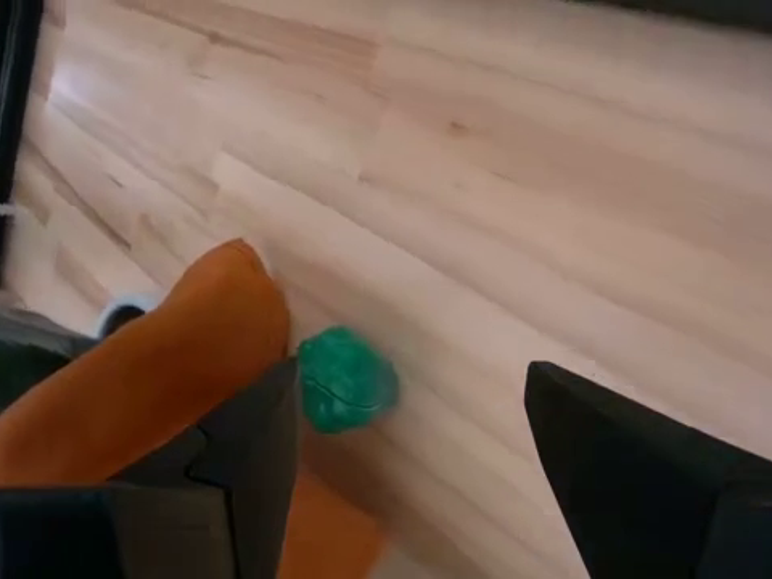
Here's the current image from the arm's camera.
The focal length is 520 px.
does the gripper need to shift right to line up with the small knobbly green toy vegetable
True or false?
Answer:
False
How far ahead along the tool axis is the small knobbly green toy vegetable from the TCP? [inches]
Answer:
Around 4.6in forward.
